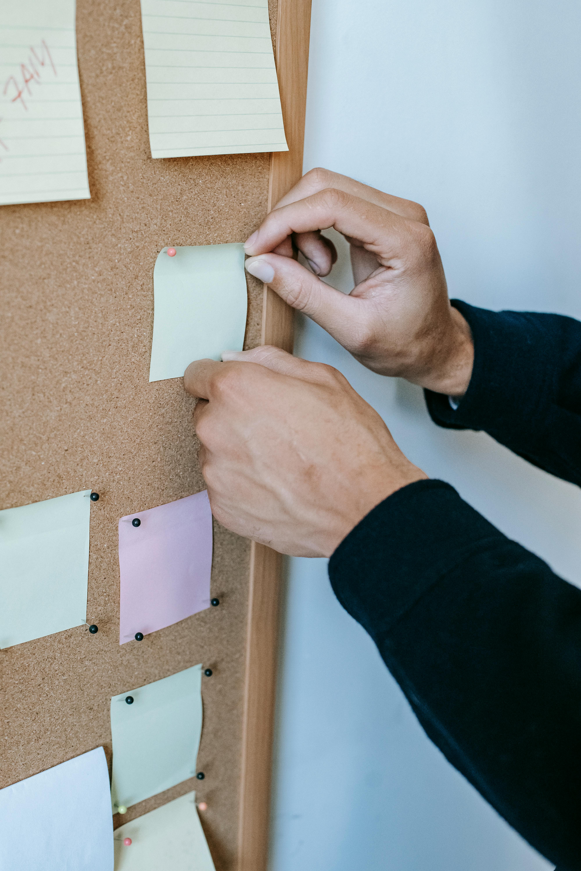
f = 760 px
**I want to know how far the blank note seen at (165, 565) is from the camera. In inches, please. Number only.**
18.0

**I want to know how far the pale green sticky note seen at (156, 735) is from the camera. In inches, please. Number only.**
18.8

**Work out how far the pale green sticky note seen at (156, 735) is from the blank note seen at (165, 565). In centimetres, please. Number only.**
11.3

